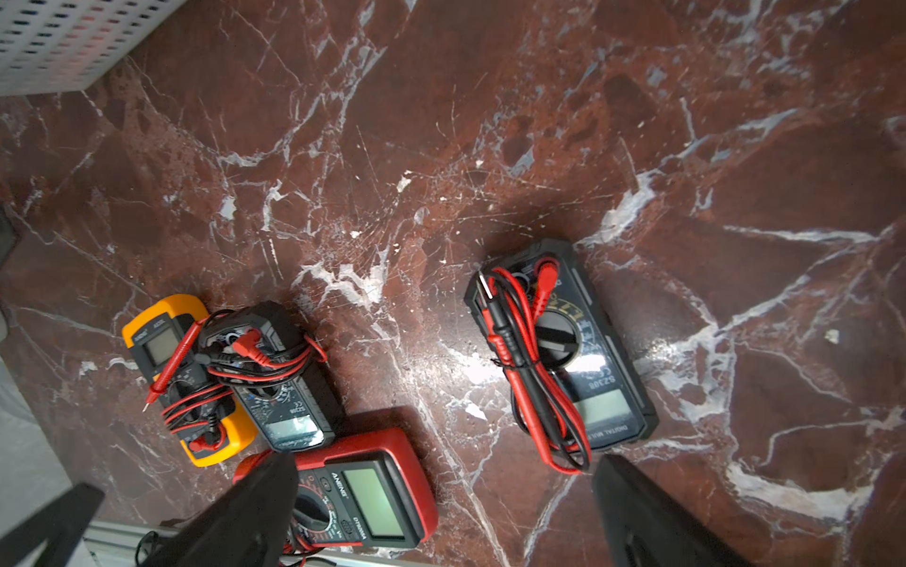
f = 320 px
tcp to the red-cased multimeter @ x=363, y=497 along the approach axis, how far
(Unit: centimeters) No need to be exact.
9 cm
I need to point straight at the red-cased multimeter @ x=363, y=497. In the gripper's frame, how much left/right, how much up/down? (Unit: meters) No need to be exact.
0.06 m to the left / 0.17 m down
